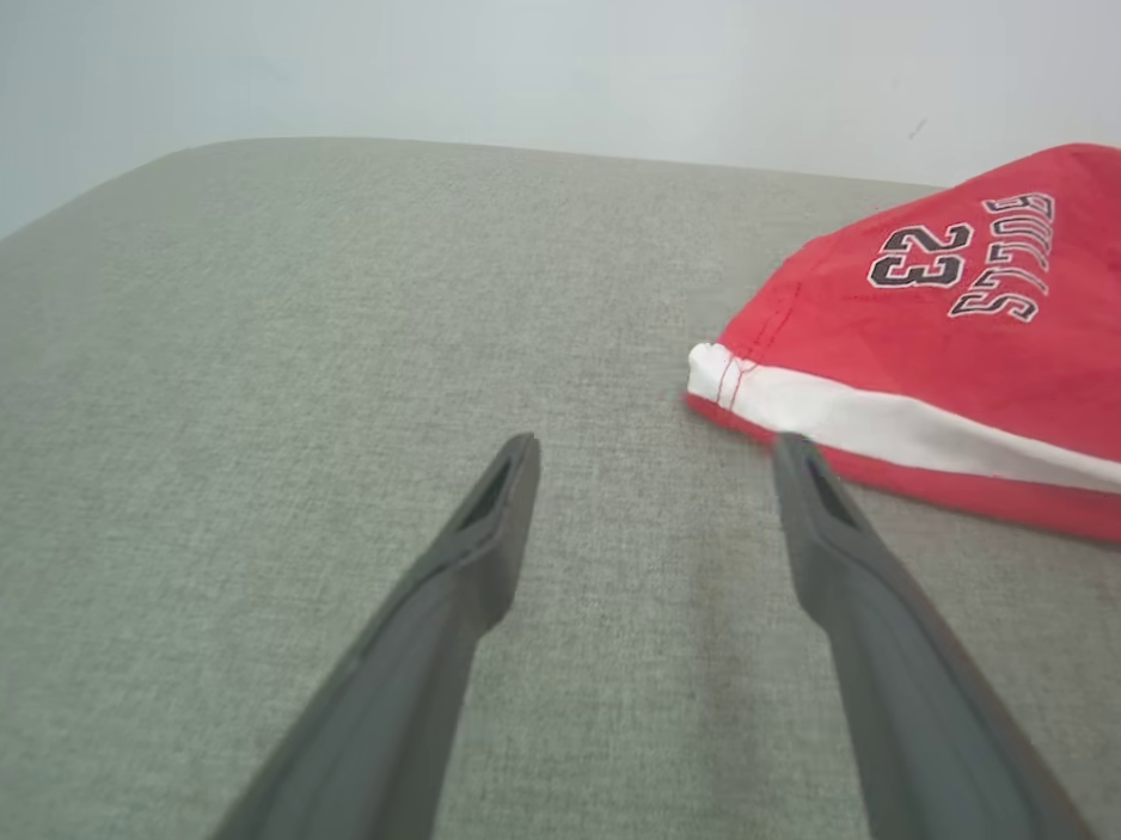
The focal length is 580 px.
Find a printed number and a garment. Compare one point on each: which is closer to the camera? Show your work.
Printed number: at (975, 304), depth ≈ 19.8 cm
Garment: at (1086, 351), depth ≈ 17.7 cm
Comparison: 17.7 < 19.8
Closer to the camera: garment
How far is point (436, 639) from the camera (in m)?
0.070
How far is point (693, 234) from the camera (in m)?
0.286
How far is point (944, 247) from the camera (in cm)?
22.0
